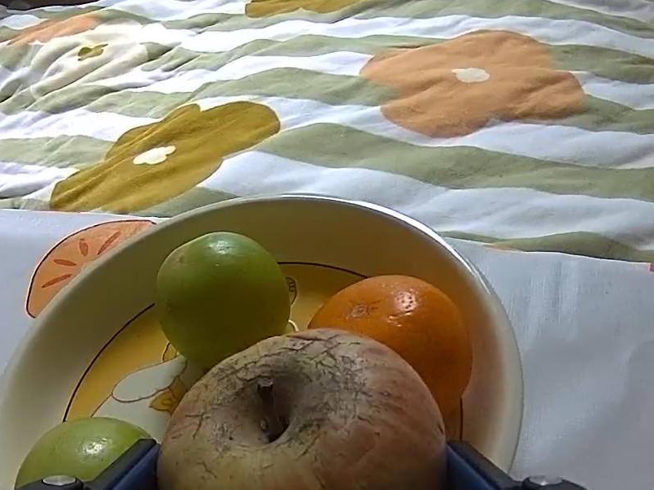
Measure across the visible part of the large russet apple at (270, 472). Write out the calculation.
True size ≈ 5.8 cm
Opposite edges: (158, 472), (444, 472)
Size in pixels = 444 - 158 = 286 px
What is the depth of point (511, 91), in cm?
67.7
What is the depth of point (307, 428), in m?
0.114
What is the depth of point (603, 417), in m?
0.203
